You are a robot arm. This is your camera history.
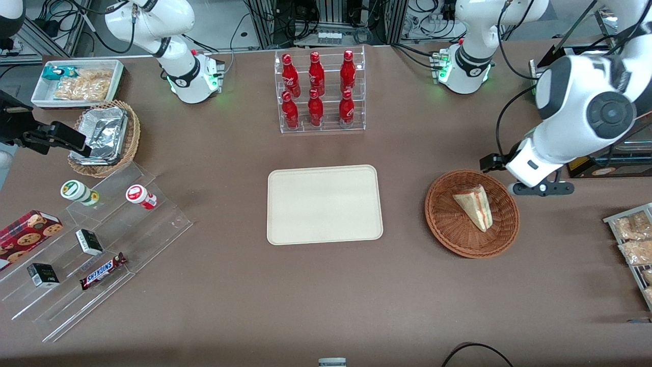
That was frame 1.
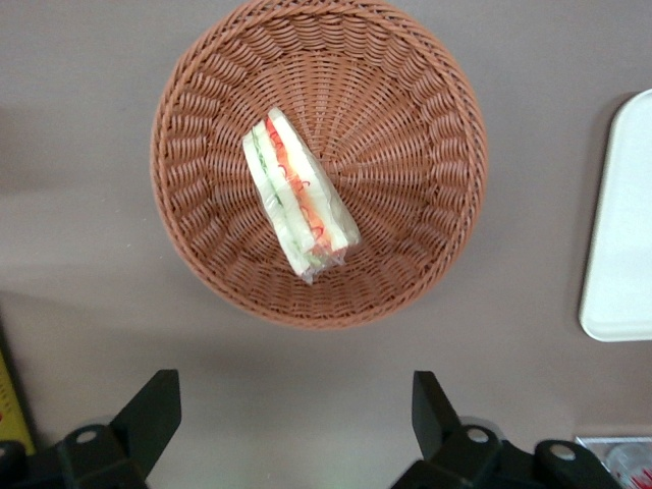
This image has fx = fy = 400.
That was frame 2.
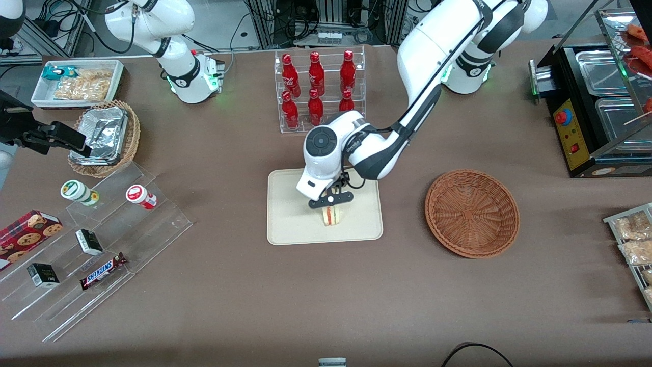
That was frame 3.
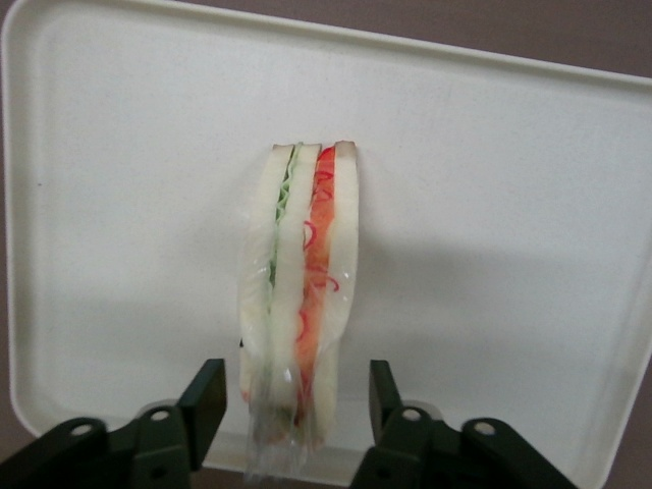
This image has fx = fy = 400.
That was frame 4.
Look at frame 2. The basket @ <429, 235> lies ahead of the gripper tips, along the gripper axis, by 22.4 cm.
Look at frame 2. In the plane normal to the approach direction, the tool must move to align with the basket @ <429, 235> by 11.0 cm right and 2.9 cm up.
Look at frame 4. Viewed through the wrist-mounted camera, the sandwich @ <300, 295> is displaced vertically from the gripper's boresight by 3.4 cm up.
